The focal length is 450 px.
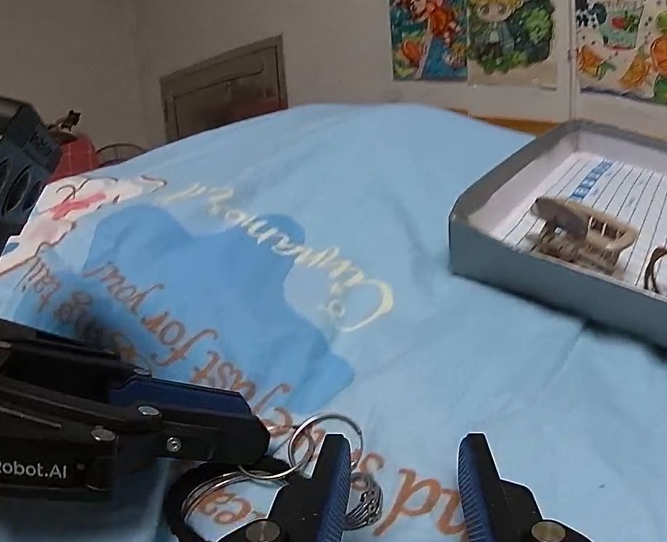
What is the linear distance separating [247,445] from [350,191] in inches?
8.46

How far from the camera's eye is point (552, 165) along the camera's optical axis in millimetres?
341

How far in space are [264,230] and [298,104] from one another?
1.426m

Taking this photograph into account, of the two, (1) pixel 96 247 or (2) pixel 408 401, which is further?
(1) pixel 96 247

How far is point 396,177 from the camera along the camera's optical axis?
1.086ft

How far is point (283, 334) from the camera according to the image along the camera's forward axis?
0.212 meters

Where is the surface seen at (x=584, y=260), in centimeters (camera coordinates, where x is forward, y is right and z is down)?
(20.8, 13.0, -0.9)

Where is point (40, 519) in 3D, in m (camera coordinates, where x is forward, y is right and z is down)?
(0.109, -0.103, 0.076)

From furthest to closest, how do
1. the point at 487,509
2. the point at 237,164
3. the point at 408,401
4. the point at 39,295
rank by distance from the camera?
the point at 237,164 → the point at 39,295 → the point at 408,401 → the point at 487,509

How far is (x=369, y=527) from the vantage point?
11.6 cm

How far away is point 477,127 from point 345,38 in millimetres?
1153

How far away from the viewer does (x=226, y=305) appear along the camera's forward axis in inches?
8.88

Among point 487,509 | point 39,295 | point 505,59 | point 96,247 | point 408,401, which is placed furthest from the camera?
point 505,59

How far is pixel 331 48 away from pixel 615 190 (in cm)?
132.9

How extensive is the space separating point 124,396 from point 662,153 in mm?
441

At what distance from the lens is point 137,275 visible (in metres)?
0.239

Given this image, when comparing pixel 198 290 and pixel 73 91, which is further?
pixel 73 91

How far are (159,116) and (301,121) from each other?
2.105 metres

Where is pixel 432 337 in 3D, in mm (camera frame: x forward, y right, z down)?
(204, 46, 31)

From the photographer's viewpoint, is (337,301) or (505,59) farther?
(505,59)

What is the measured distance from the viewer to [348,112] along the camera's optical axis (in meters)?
0.442

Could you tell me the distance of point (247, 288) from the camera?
238 millimetres

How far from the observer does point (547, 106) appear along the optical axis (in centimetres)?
102.7
